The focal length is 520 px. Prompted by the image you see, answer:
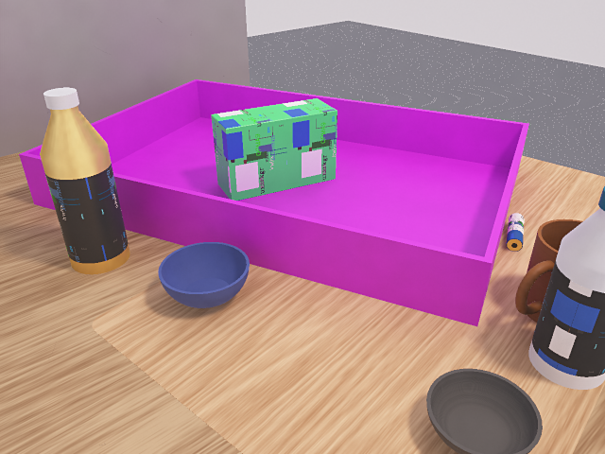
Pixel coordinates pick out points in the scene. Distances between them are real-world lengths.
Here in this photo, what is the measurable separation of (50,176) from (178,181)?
0.862ft

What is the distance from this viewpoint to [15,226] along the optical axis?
0.673 meters

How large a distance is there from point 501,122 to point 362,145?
22.7cm

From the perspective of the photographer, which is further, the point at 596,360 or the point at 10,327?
the point at 10,327

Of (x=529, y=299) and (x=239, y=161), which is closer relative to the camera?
(x=529, y=299)

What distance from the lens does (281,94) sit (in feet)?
3.029

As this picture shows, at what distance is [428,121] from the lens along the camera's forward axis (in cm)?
83.3

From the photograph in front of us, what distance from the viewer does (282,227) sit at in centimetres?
55.1

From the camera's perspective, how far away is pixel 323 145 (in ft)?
2.439

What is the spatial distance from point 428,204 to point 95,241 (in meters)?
0.427

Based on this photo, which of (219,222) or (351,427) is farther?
(219,222)

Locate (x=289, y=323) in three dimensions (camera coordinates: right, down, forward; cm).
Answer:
(-1.3, 9.5, 51.0)

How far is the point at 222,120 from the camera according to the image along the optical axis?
692mm

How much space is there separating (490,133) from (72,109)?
0.592 metres

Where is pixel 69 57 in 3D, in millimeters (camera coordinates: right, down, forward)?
(-393, -286, 877)

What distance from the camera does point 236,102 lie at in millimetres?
972

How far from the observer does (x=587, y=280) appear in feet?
1.278
